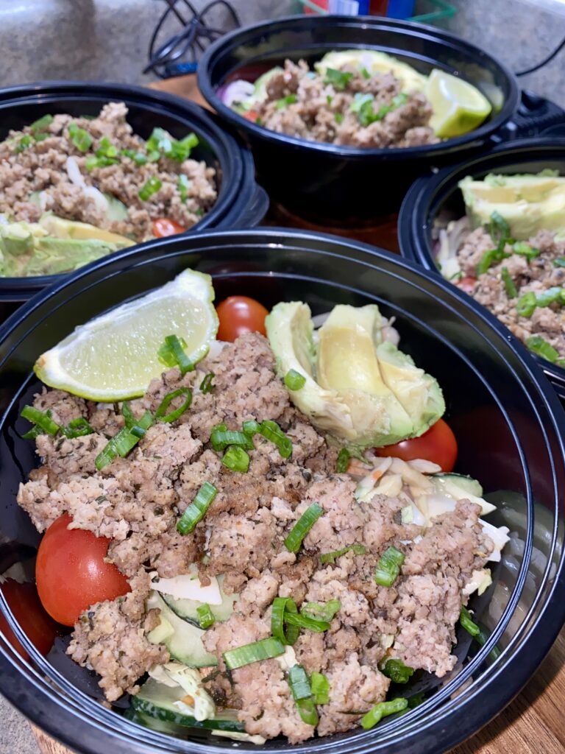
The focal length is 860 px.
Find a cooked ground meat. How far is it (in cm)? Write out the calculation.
Position in the image: (255, 545)
Edges: (40, 436), (455, 658)
Span in pixels = sqrt((455 - 40)^2 + (658 - 436)^2) = 471 px
Physical span ≈ 12.6 cm
Depth = focal length * physical span / span in pixels = 860 * 12.6 / 471 = 23.0 cm
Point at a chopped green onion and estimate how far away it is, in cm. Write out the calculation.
Position in the image: (253, 653)
Edges: (224, 660), (282, 645)
Span in pixels = sqrt((282 - 224)^2 + (660 - 645)^2) = 60 px
Physical span ≈ 1.5 cm
Depth = focal length * physical span / span in pixels = 860 * 1.5 / 60 = 21.5 cm
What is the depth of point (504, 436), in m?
0.26
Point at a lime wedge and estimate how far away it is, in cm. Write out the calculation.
Position in the image: (132, 341)
Edges: (49, 384), (213, 297)
Span in pixels = sqrt((213 - 49)^2 + (384 - 297)^2) = 186 px
Physical span ≈ 5.8 cm
Depth = focal length * physical span / span in pixels = 860 * 5.8 / 186 = 26.8 cm
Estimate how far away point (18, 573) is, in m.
0.23
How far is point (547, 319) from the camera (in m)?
0.31
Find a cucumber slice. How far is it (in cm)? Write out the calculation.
Position in the image: (170, 713)
Edges: (134, 696), (244, 729)
Span in pixels = sqrt((244 - 134)^2 + (729 - 696)^2) = 115 px
Physical span ≈ 2.9 cm
Depth = focal length * physical span / span in pixels = 860 * 2.9 / 115 = 21.7 cm
